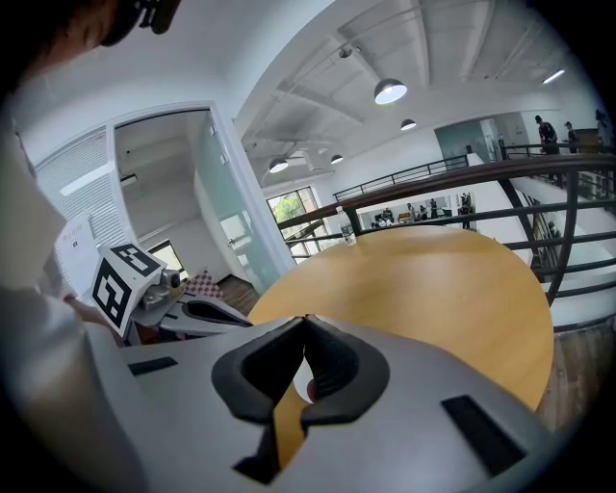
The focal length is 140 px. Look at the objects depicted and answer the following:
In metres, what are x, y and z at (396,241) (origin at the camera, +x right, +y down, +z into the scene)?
(0.416, -0.003, 0.615)

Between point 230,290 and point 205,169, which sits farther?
point 230,290

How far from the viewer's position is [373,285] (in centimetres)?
42.5

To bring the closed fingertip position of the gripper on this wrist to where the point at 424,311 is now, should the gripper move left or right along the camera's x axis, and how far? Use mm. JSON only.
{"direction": "right", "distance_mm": 275}

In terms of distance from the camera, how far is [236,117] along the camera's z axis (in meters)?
1.106

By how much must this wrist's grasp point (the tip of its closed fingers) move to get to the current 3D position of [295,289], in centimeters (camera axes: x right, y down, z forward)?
(-4.7, 15.6, 50.8)

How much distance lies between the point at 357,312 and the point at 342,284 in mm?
152

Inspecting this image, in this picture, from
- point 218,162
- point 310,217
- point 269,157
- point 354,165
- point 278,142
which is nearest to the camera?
point 310,217

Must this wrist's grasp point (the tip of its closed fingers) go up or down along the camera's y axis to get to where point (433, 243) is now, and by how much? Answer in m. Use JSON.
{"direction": "up", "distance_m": 0.048}

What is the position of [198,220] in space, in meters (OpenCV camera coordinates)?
(-2.891, -0.581, 3.314)

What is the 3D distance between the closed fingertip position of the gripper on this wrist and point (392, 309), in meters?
0.322

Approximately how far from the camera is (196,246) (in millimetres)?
3257

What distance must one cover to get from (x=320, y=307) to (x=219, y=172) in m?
1.622

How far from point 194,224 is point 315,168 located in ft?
12.638

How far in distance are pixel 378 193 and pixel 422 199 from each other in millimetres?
5661

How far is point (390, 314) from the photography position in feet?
0.988

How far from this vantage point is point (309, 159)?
4144 mm

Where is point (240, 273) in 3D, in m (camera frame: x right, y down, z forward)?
(-1.583, 0.760, 3.197)

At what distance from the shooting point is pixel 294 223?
130.3 cm

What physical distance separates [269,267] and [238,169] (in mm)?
1004

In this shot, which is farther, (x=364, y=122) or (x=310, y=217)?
(x=364, y=122)

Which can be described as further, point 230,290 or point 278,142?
point 278,142

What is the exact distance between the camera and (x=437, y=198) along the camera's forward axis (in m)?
4.194

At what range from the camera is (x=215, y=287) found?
2200mm

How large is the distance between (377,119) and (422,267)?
6862mm

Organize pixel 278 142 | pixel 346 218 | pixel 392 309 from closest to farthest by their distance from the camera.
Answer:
pixel 392 309, pixel 346 218, pixel 278 142

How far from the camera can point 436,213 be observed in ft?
13.491
